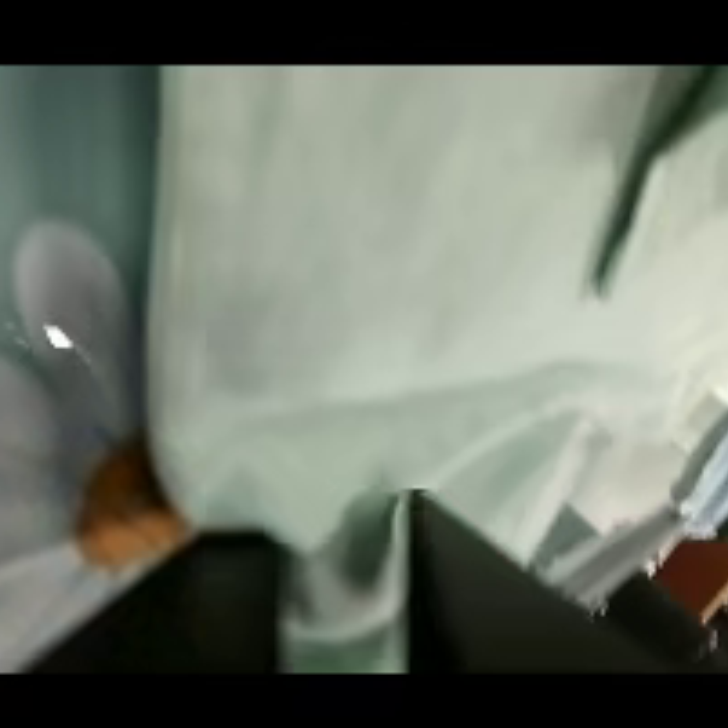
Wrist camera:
1. Distance between pixel [1, 385] and pixel [12, 153] please
1: 2.0 in
2: 0.8 in
3: 1.3 in
4: 3.1 in
3
2. Along the viewing direction, how far away is pixel [12, 266]?
1: 4.1 in
2: 2.6 in
3: 6.4 in
1
3. How far back from the lens is pixel [12, 153]?
1: 1.1 in
2: 3.8 in
3: 2.0 in
4: 7.0 in
2
4. I want to know how far pixel [77, 103] is from the camera.
1: 8.0 in
2: 5.5 in
3: 3.8 in
3
5. Along the viewing direction, how far away is pixel [1, 385]?
1: 4.5 in
2: 9.2 in
1
